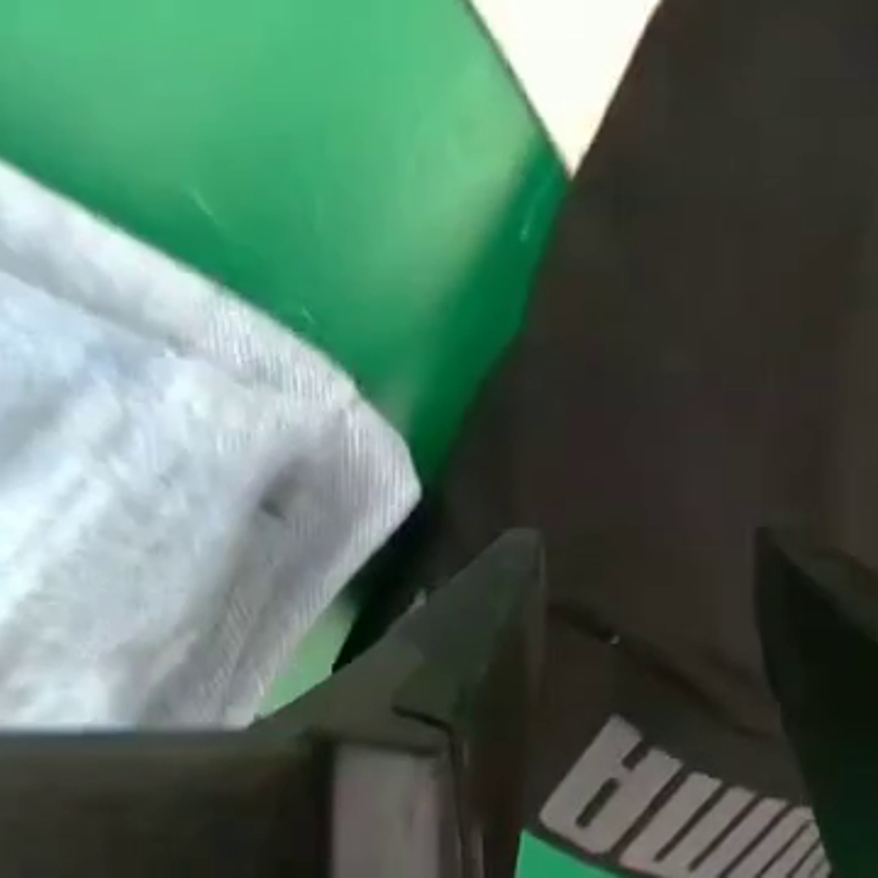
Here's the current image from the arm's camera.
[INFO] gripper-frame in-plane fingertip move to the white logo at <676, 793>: 2cm right / 9cm down
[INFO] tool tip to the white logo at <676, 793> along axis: 5cm
